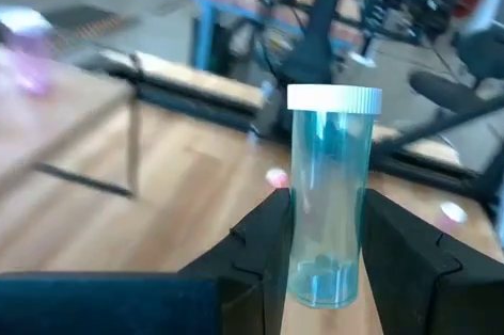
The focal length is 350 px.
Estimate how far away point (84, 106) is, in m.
0.295
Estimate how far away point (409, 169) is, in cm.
61.3
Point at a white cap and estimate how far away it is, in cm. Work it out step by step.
Location: (329, 98)
Opposite edges: (287, 95), (381, 101)
Apparent size = sqrt((381 - 287)^2 + (101 - 95)^2) = 94 px
Actual size ≈ 2.5 cm
Depth = focal length * actual size / apparent size = 350 * 2.5 / 94 = 9.3 cm
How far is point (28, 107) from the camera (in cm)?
27.2
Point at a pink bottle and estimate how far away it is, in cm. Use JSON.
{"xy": [25, 24], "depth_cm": 26.2}
